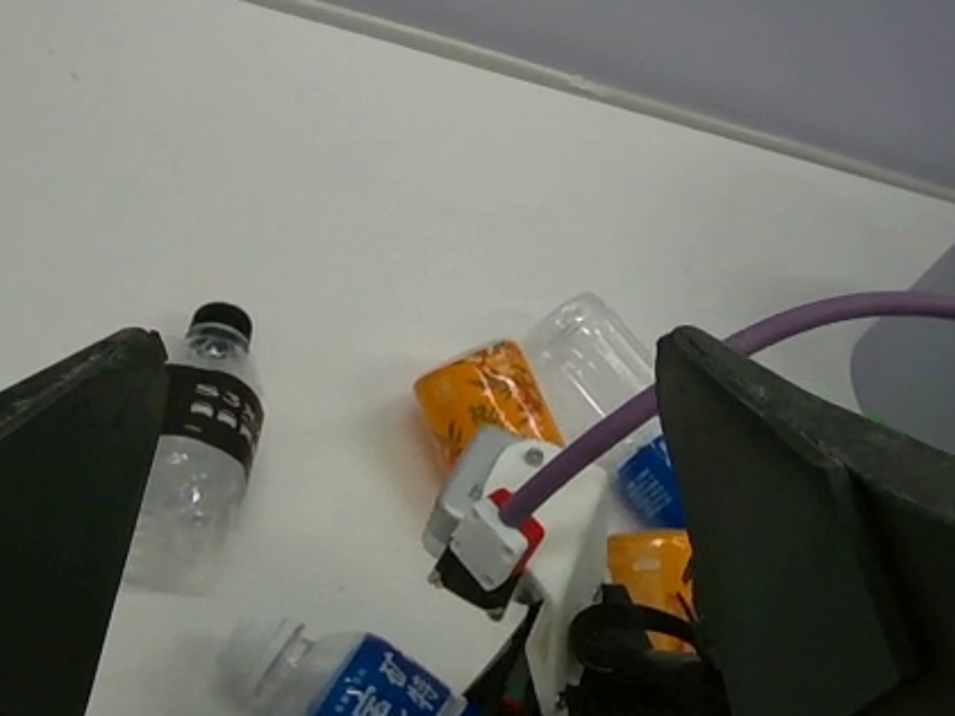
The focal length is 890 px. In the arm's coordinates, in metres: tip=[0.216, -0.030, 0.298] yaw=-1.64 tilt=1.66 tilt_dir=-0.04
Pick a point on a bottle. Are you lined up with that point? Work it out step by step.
Bottle: at (214, 401)
Where the gripper would land, going straight down: below the picture
Error right in the picture: about -0.011 m
Error up in the picture: about 0.135 m
Picture right, in the arm's axes = (cos(yaw), sin(yaw)) = (cos(-1.64), sin(-1.64)) = (-0.069, -0.998)
Picture up, in the arm's axes = (-sin(yaw), cos(yaw)) = (0.998, -0.069)
Move = error right * picture right + error up * picture up = -0.011 * (-0.069, -0.998) + 0.135 * (0.998, -0.069) = (0.135, 0.002) m
Target = tip + move = (0.216, -0.030) + (0.135, 0.002) = (0.351, -0.028) m
Length of the move = sqrt(0.135^2 + 0.002^2) = 0.135 m
Lined up (within 0.02 m)? 0.135 >= 0.02, so no
